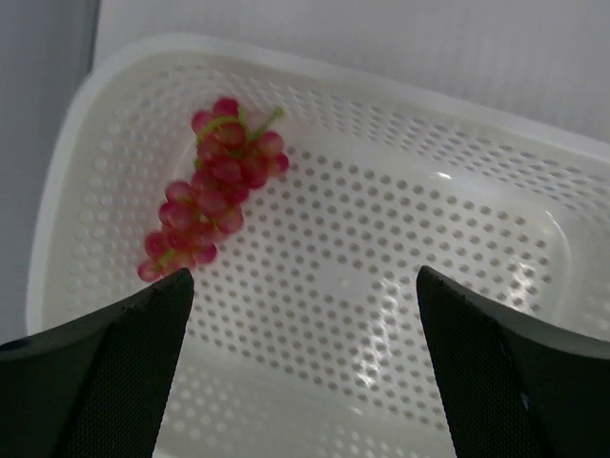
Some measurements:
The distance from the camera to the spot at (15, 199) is 0.31 m.
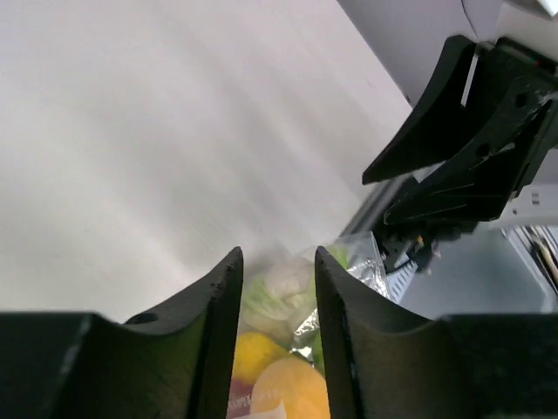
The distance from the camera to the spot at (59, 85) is 0.36 m.
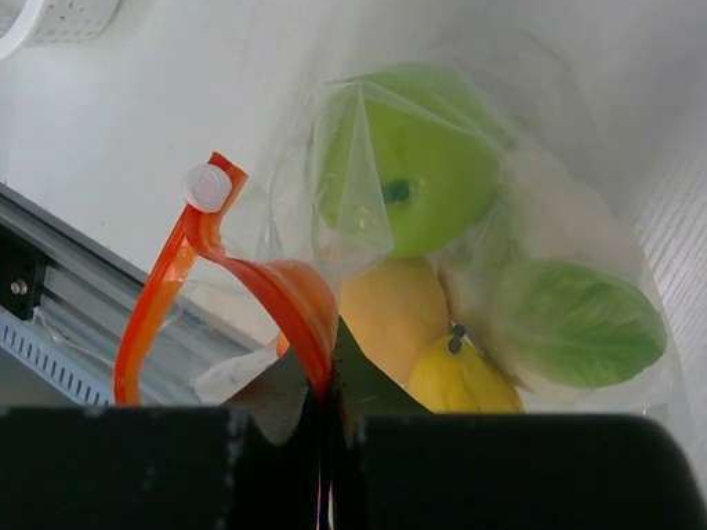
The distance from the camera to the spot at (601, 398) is 0.32 m.
